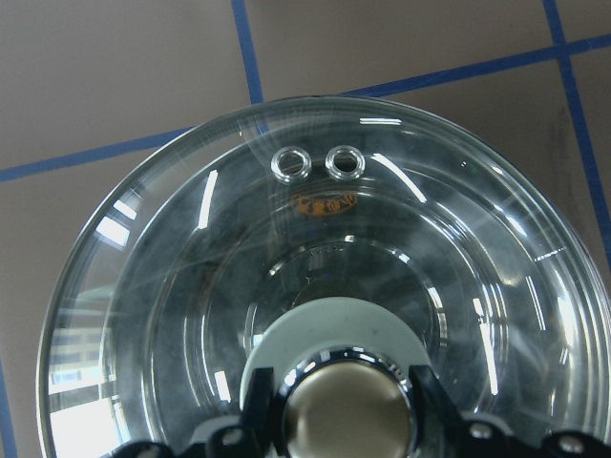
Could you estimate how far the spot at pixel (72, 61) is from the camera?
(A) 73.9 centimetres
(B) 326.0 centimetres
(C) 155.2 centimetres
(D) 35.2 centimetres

D

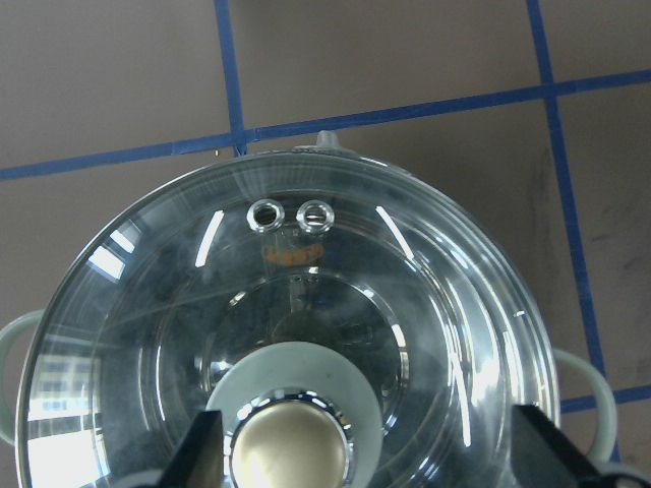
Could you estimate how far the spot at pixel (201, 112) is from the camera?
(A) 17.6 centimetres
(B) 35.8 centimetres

B

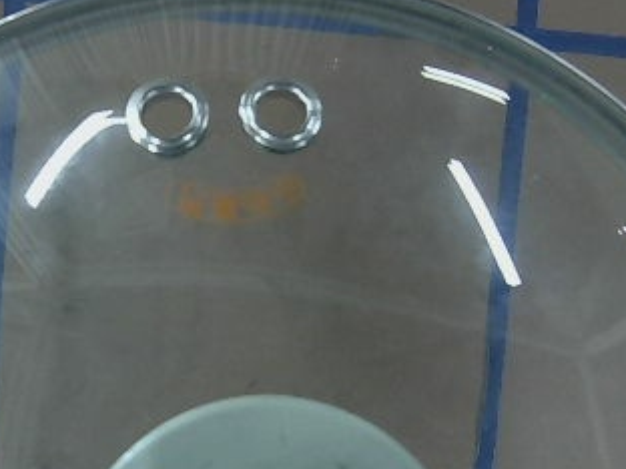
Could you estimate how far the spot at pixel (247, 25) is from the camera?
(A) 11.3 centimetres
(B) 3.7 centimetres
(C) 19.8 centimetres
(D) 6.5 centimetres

C

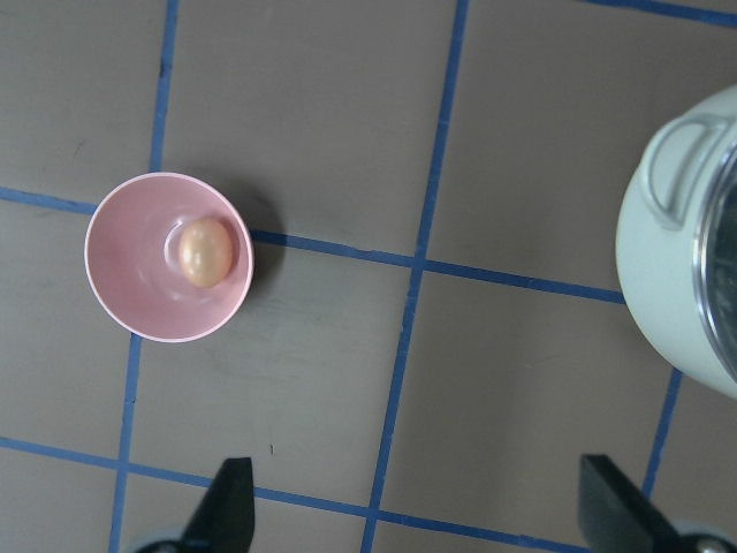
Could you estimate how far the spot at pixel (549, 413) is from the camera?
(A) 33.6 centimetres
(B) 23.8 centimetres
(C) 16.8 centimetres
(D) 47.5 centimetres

D

